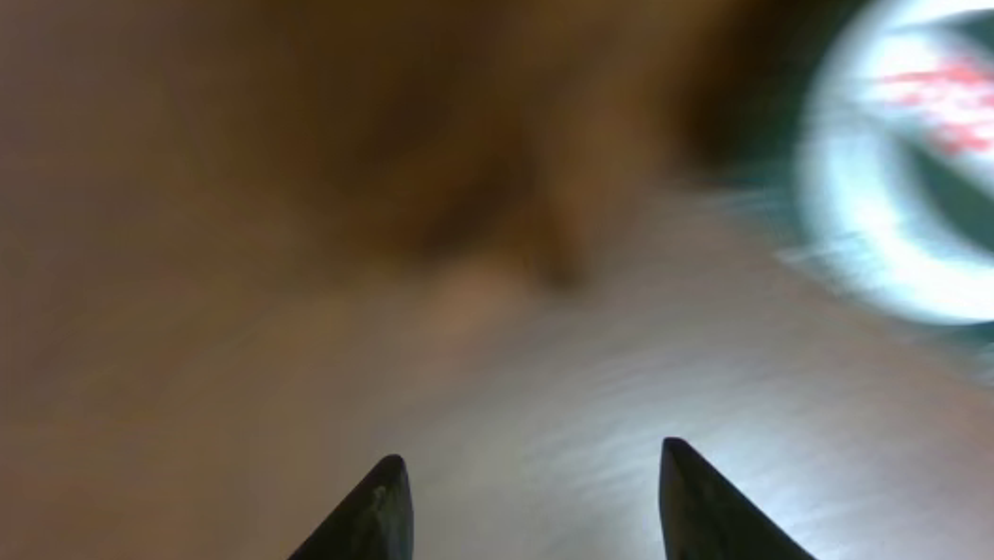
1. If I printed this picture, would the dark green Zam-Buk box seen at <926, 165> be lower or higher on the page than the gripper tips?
Higher.
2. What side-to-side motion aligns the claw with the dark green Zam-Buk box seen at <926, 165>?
Right by 0.077 m.
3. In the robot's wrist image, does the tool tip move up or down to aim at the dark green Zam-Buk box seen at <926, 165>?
Up.
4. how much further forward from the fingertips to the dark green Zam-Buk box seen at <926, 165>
0.041 m.
